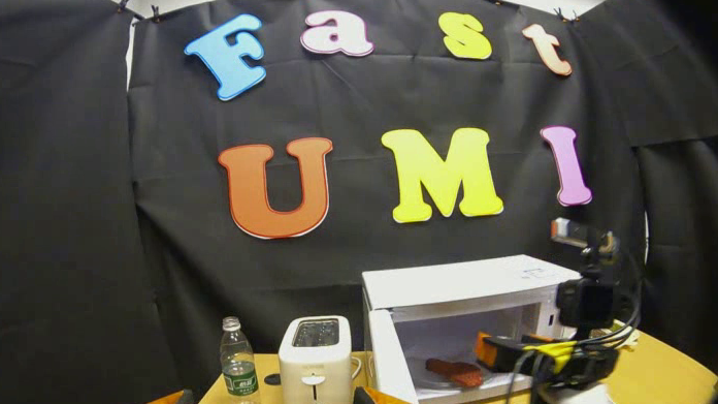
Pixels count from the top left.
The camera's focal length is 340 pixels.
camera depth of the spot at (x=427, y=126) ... 36.8 in.
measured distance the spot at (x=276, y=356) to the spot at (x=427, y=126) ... 32.2 in.
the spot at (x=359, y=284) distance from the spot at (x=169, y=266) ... 20.5 in.
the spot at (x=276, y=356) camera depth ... 27.7 in.
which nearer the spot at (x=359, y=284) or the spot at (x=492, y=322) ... The spot at (x=492, y=322).
